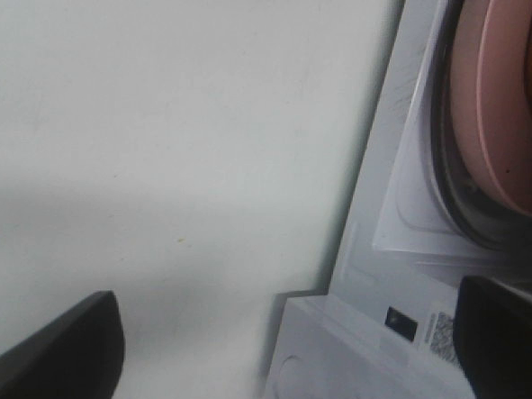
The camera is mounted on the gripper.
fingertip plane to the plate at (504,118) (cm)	21.4
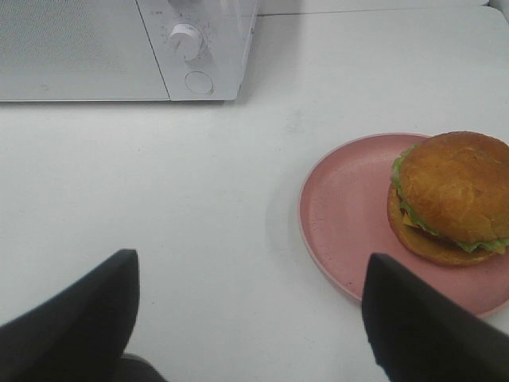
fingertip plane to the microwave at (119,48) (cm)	40.3
